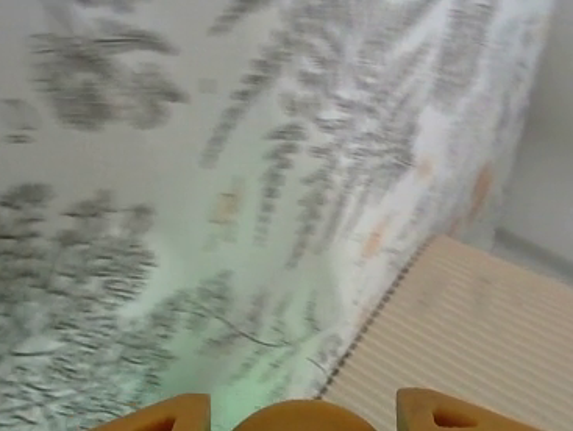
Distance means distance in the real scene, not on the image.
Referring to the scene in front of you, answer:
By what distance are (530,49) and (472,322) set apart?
0.165m

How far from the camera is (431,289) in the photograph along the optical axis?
1.056ft

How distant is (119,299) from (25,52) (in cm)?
5.7

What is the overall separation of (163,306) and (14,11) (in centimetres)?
7.7

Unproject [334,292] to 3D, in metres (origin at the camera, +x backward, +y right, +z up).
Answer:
(-0.242, 0.019, -0.030)

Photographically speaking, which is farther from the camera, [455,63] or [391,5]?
[455,63]

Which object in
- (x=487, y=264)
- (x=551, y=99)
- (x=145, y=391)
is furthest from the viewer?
(x=551, y=99)

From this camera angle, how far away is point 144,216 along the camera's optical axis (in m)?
0.116

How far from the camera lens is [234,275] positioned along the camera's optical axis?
161 mm

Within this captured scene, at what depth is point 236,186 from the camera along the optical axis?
0.459 feet

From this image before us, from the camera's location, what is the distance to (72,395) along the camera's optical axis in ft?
0.404

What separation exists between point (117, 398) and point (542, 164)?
20.90 inches

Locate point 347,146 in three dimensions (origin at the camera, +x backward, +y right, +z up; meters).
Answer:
(-0.184, 0.018, 0.021)

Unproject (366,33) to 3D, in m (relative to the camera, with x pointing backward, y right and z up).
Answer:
(-0.160, 0.021, 0.048)

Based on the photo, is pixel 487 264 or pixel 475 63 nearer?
pixel 475 63

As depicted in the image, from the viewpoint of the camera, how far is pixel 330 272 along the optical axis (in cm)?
22.7

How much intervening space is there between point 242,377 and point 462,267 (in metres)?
0.172

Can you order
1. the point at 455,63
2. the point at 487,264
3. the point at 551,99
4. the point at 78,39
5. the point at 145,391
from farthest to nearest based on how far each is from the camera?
the point at 551,99 > the point at 487,264 > the point at 455,63 > the point at 145,391 > the point at 78,39

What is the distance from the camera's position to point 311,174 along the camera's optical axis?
17.2 centimetres

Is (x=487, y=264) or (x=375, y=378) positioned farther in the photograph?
(x=487, y=264)

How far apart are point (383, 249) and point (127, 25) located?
0.203 m

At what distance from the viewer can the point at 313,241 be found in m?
0.196

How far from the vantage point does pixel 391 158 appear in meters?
0.226
